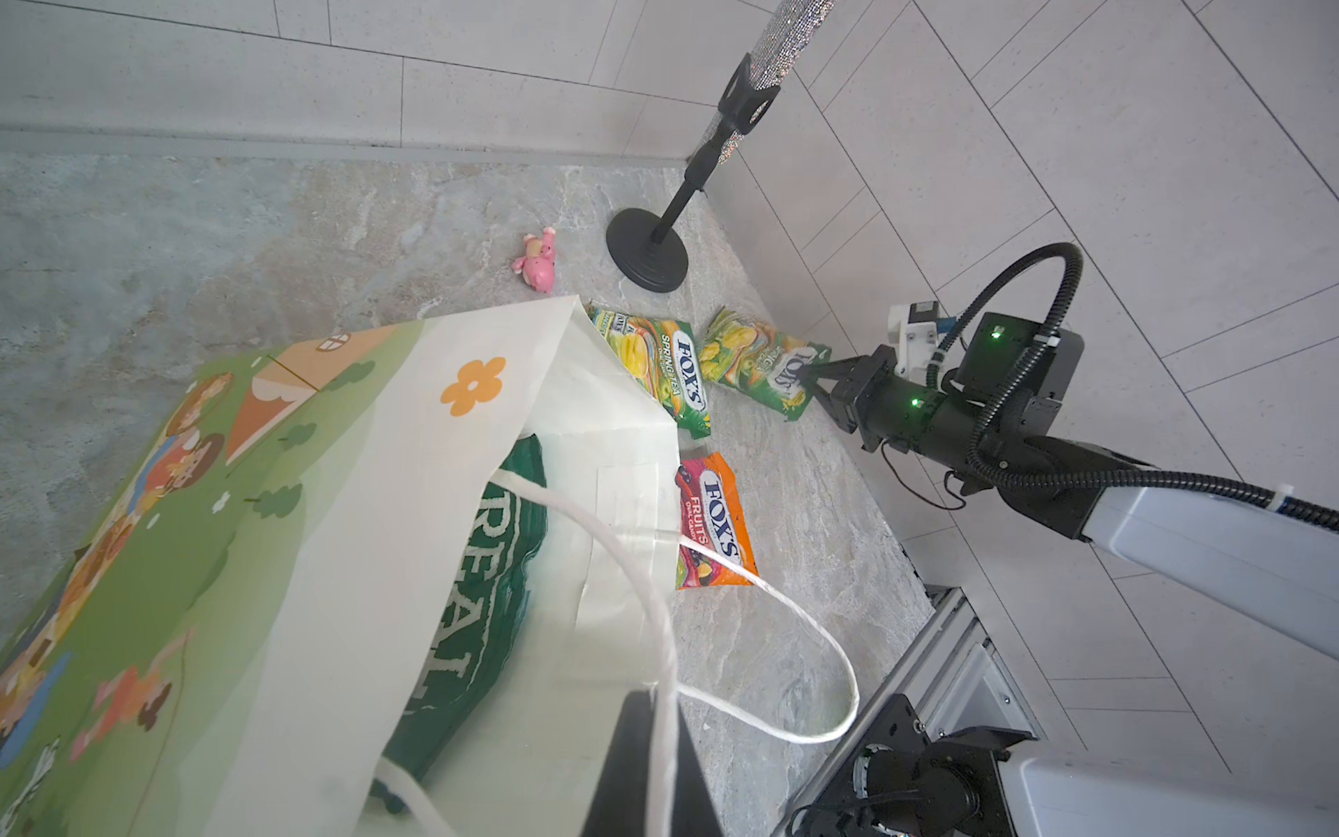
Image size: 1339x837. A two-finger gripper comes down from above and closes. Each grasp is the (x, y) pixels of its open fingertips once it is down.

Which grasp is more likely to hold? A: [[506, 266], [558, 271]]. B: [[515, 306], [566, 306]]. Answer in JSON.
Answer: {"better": "A", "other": "misses"}

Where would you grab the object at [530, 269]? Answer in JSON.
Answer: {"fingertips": [[504, 259], [558, 269]]}

